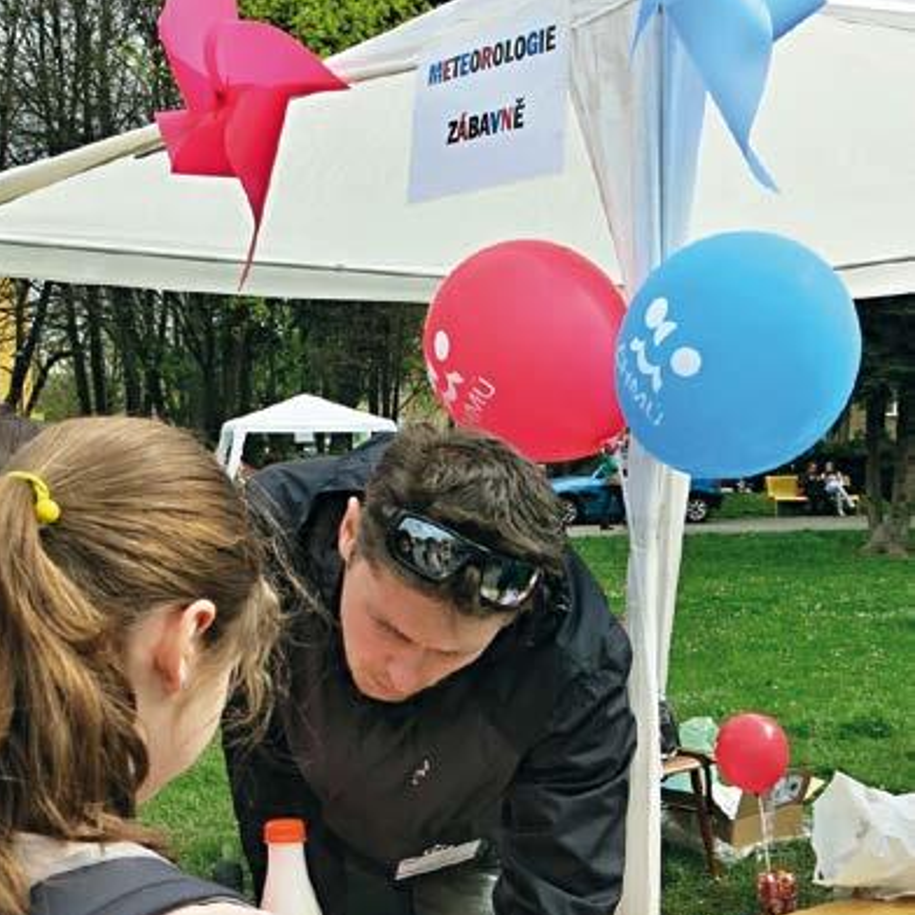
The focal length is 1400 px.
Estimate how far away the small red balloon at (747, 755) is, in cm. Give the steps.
Edge pixels: (753, 713), (753, 796)
Physical span ≈ 22.9 cm
Span in the image = 796 − 713 = 83 px
Depth = focal length × physical span / span in the image = 1400 × 22.9 / 83 = 386.3 cm
